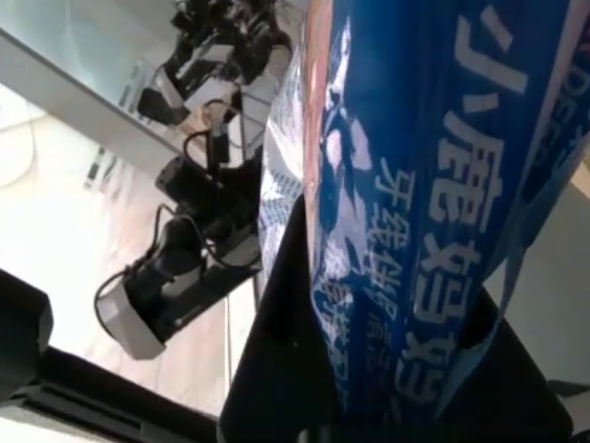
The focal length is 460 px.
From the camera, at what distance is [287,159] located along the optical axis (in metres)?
0.114

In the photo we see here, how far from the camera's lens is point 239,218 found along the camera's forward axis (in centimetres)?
60.3

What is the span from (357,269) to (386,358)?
0.015 m

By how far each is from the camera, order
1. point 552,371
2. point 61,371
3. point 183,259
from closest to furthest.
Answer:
point 61,371
point 183,259
point 552,371

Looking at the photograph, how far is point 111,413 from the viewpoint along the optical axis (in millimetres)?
327

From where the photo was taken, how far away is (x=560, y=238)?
1358mm

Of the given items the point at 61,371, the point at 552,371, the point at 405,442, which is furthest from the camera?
the point at 552,371

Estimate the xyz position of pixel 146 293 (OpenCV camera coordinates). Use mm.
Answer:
(-209, 102, 662)

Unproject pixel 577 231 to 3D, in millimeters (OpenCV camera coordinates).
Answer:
(839, 29, 1325)

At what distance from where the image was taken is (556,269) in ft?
4.330

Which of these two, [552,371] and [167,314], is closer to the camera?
[167,314]

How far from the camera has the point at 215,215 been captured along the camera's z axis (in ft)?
1.985

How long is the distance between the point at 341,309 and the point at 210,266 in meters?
0.586

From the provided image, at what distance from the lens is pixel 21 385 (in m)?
0.283

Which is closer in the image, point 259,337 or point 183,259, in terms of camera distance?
point 259,337

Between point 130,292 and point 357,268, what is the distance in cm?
65.7

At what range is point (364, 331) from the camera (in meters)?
0.065

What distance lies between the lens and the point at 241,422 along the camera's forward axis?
2.59 inches

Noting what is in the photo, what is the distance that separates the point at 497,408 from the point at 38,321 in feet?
0.914

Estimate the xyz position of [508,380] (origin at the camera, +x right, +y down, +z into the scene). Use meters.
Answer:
(0.034, 0.025, 0.071)

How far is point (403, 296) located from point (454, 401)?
22 mm

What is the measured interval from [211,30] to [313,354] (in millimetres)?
1719

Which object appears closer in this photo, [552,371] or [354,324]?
[354,324]
